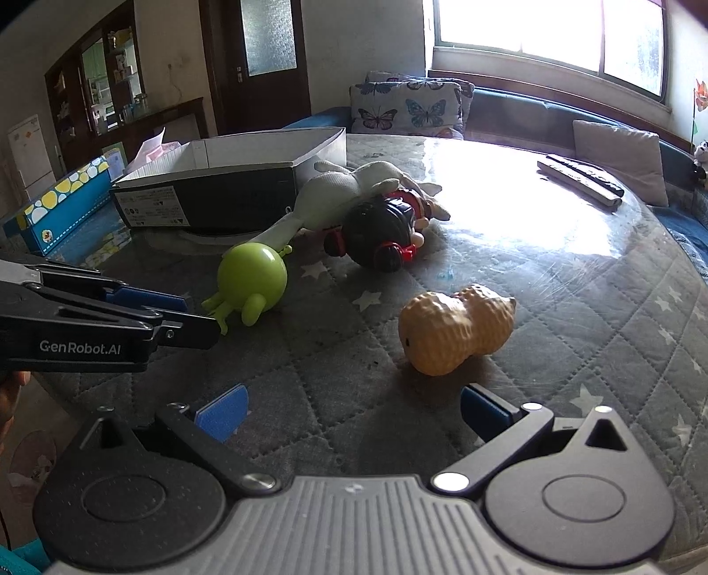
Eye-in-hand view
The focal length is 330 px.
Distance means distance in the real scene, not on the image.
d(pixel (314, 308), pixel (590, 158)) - 194.5 centimetres
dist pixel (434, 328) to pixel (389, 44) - 214.3 centimetres
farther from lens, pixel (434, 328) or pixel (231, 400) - Pixel (434, 328)
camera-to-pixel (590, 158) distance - 135.2 centimetres
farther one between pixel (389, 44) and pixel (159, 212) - Pixel (389, 44)
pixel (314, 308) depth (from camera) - 23.8 centimetres
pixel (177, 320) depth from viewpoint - 15.7 centimetres
